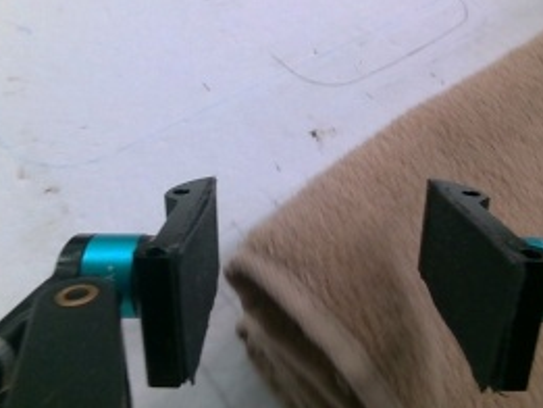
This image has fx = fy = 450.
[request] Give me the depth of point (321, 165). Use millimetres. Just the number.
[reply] 201
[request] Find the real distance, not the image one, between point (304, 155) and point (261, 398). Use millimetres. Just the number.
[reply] 103
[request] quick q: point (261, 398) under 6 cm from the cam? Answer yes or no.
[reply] no
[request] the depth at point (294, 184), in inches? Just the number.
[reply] 7.6
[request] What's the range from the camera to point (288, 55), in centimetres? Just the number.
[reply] 23.6
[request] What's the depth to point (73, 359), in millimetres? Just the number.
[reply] 57
